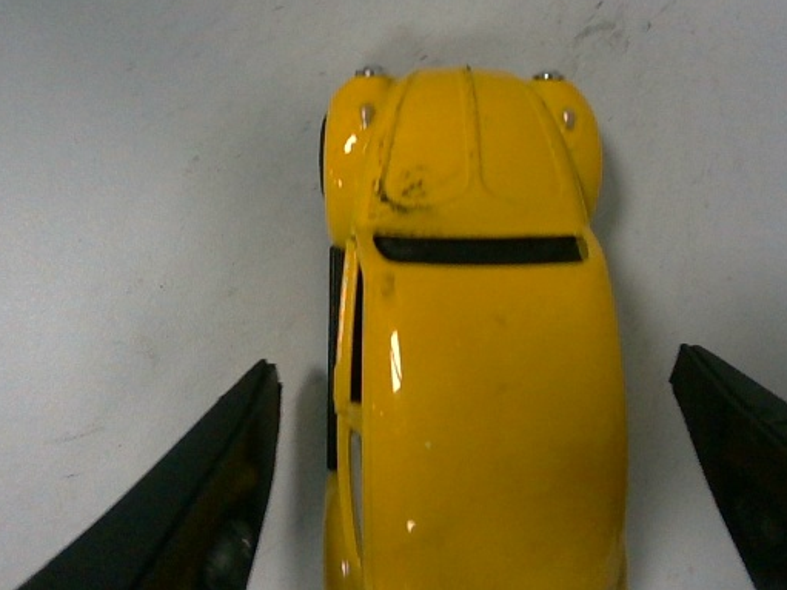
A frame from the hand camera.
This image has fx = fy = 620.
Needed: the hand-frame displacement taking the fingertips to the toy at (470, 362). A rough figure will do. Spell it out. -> two millimetres to the right, then twelve millimetres up, then thirteen millimetres back
